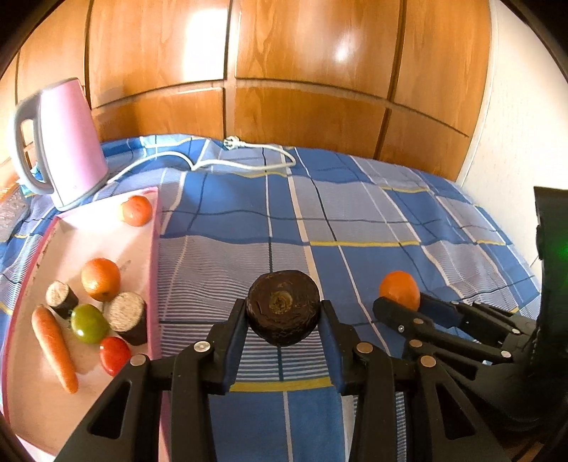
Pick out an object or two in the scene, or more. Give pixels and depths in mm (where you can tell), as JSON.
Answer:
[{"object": "white wall", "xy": [525, 142]}, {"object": "pink tray", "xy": [154, 270]}, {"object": "carrot", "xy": [55, 350]}, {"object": "wooden panelled wardrobe", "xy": [284, 71], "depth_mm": 358}, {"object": "green tomato", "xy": [89, 323]}, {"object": "pink kettle", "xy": [67, 142]}]

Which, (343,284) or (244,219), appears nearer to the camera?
(343,284)

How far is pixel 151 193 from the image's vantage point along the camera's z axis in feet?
0.801

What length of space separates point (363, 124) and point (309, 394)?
55.7 cm

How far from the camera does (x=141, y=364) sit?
0.061m

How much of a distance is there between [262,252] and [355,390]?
0.178 meters

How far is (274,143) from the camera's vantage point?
47.7cm

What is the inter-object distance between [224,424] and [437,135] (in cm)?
76.9

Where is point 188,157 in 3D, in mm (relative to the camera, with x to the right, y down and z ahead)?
(-192, -183, 392)

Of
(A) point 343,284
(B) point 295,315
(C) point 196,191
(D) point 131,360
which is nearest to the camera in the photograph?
(D) point 131,360

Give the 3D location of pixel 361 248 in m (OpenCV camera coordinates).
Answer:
(0.096, 0.002, 0.249)

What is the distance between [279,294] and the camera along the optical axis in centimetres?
11.3

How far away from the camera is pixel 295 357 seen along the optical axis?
14.7cm

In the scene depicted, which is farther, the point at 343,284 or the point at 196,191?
the point at 196,191

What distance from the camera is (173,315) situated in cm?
15.9

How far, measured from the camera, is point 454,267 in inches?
9.23

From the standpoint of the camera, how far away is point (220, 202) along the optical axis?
11.32 inches

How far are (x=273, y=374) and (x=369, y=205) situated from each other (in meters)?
0.280
